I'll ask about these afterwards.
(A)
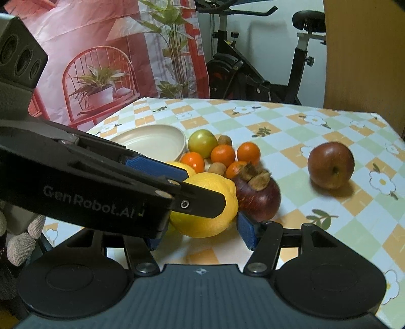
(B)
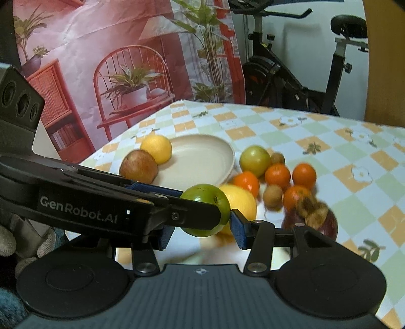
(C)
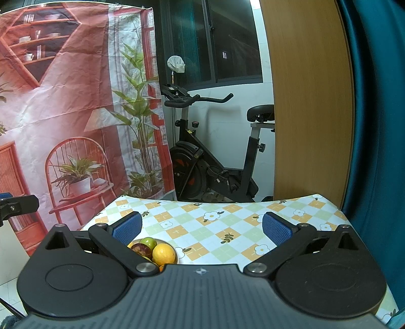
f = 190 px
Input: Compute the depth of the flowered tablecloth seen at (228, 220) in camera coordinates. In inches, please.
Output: 23.4
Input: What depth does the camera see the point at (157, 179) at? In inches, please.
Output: 54.6
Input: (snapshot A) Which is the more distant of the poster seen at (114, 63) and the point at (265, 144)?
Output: poster seen at (114, 63)
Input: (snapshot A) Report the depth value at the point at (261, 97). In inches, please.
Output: 42.2
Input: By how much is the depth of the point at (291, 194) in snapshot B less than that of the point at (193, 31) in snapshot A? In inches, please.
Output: 31.3
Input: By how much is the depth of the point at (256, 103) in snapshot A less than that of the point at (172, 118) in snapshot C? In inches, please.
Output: 50.9
